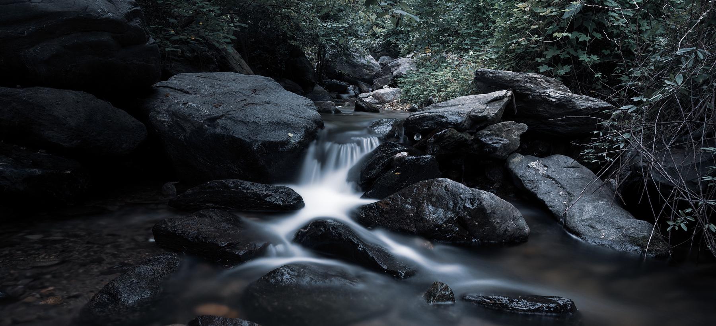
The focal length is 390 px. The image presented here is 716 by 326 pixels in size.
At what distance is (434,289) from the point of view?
3.31 m

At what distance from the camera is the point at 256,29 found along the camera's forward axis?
40.7ft

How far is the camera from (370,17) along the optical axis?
3.20 metres

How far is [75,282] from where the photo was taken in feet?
10.3

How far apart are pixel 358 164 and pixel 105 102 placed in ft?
11.9

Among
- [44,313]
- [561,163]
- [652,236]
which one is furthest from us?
[561,163]

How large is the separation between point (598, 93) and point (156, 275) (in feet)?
20.4

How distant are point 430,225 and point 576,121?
3195 mm

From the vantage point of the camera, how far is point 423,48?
41.9 feet

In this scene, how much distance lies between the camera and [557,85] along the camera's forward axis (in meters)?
6.34

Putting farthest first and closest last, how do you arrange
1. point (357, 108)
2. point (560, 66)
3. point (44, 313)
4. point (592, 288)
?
point (357, 108) → point (560, 66) → point (592, 288) → point (44, 313)

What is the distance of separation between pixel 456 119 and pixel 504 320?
3.48 metres

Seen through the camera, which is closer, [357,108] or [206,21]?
[206,21]

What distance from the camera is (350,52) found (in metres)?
14.6

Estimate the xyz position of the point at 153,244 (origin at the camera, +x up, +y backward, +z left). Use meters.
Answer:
(-0.83, -3.95, 2.08)

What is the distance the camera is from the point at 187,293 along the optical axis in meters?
3.20

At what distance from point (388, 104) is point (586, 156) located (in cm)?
824

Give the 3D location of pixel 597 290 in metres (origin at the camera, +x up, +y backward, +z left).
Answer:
(-1.18, -3.58, -2.21)

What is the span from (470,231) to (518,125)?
95.7 inches

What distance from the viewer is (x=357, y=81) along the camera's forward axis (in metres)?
20.1

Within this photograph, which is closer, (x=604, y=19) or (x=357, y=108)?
(x=604, y=19)

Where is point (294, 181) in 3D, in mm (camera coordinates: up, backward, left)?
(-273, -5840, 949)

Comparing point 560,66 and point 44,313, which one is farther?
point 560,66
